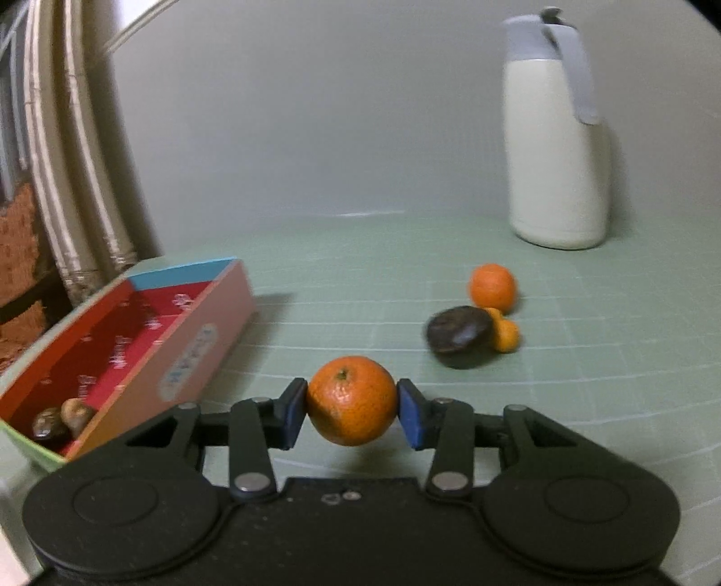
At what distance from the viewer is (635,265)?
264 mm

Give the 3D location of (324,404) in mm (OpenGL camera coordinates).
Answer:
(-10, -36, -119)

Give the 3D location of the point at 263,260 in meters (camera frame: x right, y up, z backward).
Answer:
(-0.126, 0.065, -0.463)

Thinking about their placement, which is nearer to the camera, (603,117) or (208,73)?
(603,117)

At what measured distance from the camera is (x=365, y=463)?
0.16 metres

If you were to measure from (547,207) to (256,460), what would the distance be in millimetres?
363

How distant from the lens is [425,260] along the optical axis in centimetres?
36.2

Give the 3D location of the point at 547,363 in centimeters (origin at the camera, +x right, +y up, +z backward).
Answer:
(12.9, -3.8, -19.3)

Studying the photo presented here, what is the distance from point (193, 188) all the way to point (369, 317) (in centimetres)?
50.6

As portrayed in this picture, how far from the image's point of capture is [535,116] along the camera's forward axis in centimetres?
26.5

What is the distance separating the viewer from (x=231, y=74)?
0.45 m

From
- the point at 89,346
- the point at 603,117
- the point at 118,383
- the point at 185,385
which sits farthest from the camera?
the point at 603,117

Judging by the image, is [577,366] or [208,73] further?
[208,73]

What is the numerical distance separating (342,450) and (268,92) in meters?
0.53

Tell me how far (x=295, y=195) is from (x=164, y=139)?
0.33m

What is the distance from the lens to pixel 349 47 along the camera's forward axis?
384mm

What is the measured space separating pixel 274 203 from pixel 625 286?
1.730 ft

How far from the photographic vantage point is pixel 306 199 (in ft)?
1.75

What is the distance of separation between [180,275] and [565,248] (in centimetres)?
42.4

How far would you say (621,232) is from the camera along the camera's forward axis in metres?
0.34

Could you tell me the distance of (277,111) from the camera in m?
0.47

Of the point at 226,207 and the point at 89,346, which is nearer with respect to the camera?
the point at 89,346

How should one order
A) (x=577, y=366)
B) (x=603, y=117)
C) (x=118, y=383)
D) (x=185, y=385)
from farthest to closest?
(x=603, y=117)
(x=118, y=383)
(x=185, y=385)
(x=577, y=366)
